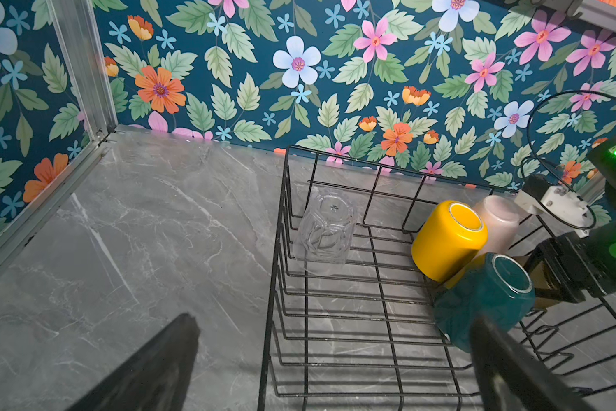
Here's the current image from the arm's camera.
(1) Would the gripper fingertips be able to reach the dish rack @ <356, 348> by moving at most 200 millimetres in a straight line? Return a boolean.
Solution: false
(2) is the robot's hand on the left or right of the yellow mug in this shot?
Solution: left
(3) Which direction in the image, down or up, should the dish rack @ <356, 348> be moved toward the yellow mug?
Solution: up
